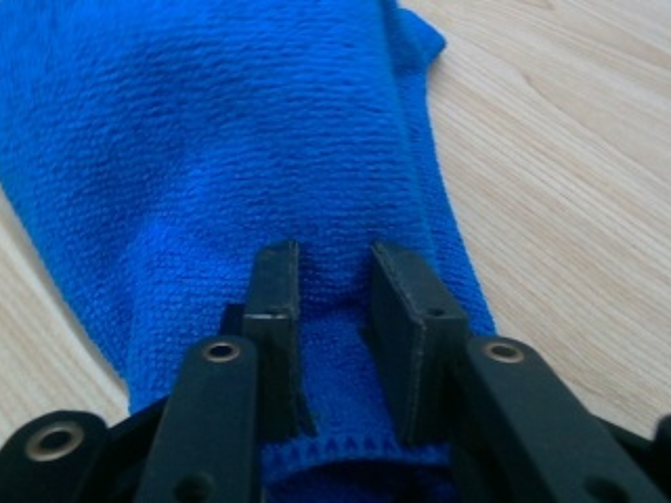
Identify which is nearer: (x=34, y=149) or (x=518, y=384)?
(x=518, y=384)

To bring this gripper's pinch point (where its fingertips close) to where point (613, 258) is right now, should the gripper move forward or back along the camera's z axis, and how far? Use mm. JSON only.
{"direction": "forward", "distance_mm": 29}

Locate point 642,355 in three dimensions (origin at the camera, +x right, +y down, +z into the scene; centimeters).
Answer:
(8.0, 2.7, 12.7)

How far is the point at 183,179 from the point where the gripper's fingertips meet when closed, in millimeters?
46

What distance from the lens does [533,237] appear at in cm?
14.3

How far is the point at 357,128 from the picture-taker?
0.323 feet

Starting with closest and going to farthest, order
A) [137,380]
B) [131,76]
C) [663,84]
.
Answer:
[137,380] < [131,76] < [663,84]

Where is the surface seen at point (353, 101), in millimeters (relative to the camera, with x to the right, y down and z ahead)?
(4, -32, 99)

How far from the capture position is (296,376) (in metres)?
0.074

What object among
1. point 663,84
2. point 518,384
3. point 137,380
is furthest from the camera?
point 663,84

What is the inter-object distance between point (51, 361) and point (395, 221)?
0.092 metres

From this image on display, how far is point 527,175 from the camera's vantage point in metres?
0.156

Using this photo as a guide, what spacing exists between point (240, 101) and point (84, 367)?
0.247ft

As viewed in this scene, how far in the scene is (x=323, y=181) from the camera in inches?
3.86

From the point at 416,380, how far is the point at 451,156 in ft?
0.335

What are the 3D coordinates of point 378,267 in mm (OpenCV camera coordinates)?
(8, 3, 91)

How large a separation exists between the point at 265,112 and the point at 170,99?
0.111 ft

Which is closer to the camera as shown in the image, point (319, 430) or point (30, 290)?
point (319, 430)

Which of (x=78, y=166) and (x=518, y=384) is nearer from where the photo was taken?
(x=518, y=384)

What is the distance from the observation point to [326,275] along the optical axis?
9.9 cm

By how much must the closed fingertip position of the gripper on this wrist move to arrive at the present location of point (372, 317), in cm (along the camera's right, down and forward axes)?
(0.9, 0.7, -1.8)

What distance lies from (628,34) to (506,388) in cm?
20.4

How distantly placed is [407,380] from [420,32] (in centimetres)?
14.5

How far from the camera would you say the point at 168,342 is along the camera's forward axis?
86 millimetres

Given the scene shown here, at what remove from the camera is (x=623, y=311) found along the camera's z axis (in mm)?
133

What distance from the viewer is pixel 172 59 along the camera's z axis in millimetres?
112

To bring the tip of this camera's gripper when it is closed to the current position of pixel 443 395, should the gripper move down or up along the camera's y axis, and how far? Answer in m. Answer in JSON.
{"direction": "down", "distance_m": 0.017}
